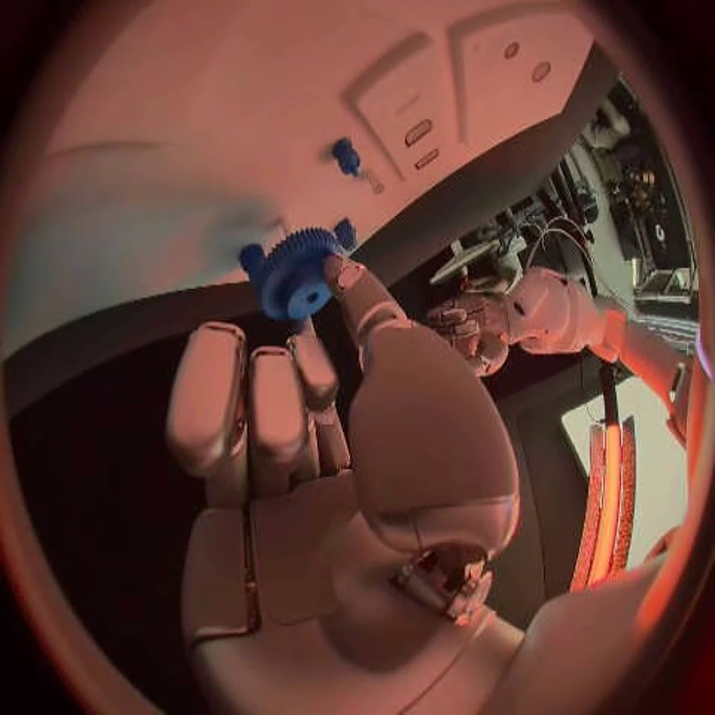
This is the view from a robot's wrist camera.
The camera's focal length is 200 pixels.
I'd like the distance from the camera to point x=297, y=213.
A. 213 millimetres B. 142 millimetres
B
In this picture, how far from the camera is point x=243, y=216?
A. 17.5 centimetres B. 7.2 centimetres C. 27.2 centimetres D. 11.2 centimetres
D
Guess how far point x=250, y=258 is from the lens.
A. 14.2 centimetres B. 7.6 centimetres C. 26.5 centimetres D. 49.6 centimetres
A
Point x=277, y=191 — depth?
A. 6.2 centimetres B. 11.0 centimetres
B
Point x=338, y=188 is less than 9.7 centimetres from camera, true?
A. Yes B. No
B
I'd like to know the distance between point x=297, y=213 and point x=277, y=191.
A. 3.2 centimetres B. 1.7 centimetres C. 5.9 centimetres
A
